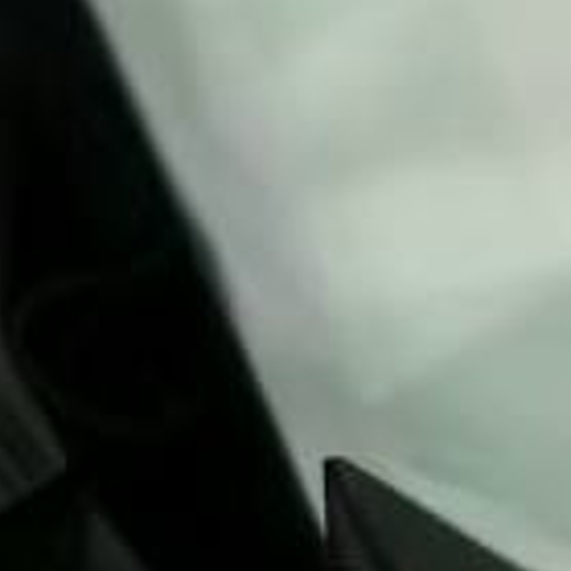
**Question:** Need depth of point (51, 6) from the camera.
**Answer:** about 19.8 cm

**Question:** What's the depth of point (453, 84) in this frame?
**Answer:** about 13.8 cm

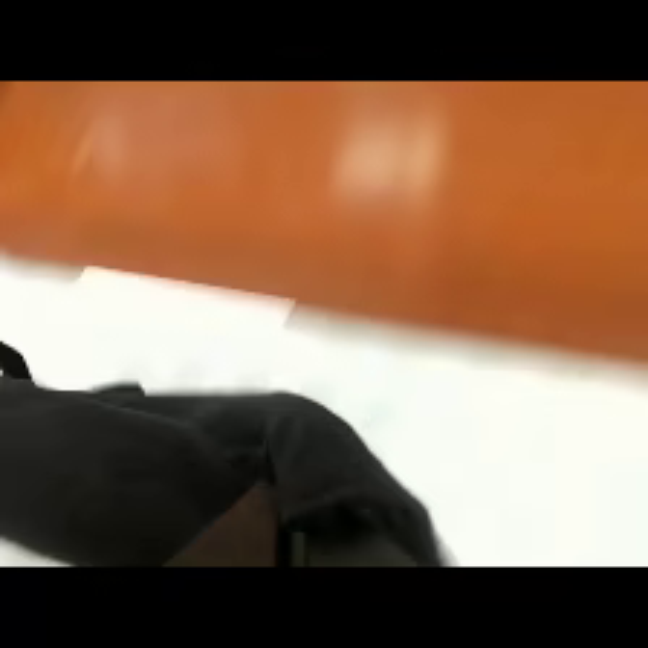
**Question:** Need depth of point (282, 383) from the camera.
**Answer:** about 73.3 cm

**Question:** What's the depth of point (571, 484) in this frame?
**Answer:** about 60.9 cm

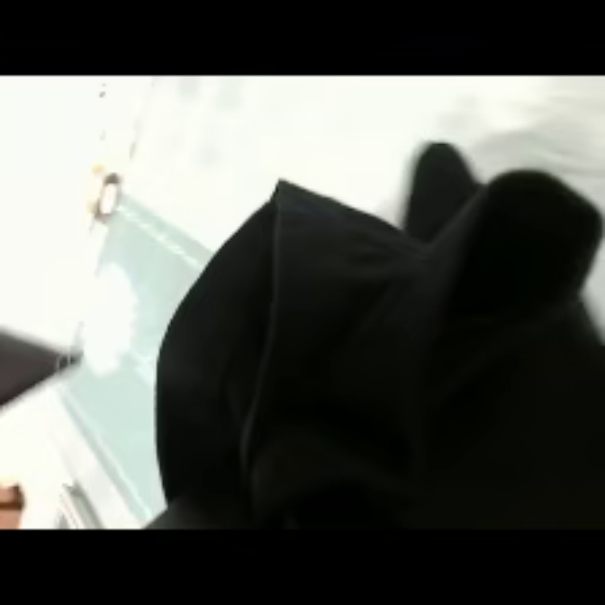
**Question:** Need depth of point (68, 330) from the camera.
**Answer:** about 83.6 cm

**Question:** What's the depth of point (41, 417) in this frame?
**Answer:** about 87.5 cm

